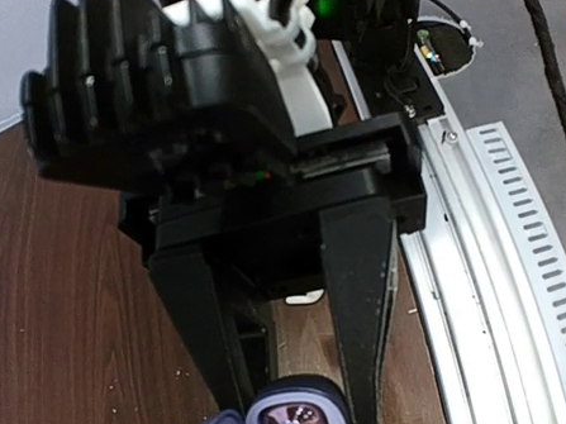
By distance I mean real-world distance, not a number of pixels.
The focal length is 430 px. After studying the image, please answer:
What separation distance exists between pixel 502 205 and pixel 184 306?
11.73 inches

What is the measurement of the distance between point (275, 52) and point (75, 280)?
0.404 m

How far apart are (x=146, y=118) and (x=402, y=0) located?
0.340 meters

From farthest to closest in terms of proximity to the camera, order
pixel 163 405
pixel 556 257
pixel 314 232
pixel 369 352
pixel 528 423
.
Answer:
pixel 163 405 → pixel 556 257 → pixel 528 423 → pixel 314 232 → pixel 369 352

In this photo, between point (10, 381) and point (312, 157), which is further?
point (10, 381)

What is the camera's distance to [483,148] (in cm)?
35.3

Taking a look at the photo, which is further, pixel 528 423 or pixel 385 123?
pixel 528 423

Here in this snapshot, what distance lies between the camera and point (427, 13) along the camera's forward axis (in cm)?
44.8

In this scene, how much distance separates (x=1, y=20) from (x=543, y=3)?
2.426 feet

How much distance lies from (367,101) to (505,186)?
156 mm

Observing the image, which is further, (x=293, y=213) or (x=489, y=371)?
(x=489, y=371)

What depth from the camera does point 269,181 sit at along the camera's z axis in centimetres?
12.1

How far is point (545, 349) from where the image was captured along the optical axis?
26.4 cm

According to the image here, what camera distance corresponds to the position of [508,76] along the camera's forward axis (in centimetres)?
37.9

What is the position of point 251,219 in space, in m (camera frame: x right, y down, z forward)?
(-0.009, 0.002, 0.118)

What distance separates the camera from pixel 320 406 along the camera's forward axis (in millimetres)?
98

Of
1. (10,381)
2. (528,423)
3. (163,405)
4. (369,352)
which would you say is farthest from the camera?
(10,381)

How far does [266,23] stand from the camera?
77 mm

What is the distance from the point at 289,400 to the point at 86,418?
1.097 feet

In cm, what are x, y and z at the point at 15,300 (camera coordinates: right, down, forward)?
(-31.3, 10.1, 42.5)

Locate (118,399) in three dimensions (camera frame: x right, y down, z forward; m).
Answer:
(-0.149, 0.167, 0.338)

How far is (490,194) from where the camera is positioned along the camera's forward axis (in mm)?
332

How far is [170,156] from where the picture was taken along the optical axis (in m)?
0.065
